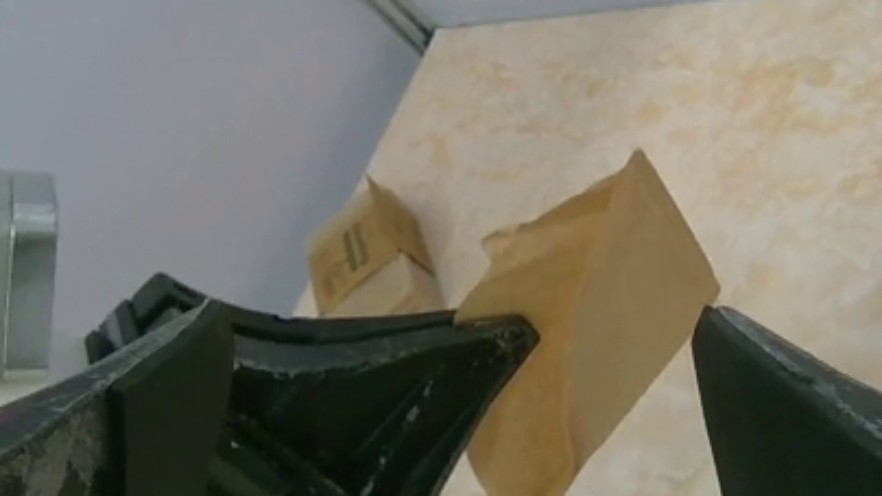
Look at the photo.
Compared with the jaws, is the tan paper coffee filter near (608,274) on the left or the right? right
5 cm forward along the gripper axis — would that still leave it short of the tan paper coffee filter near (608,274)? yes
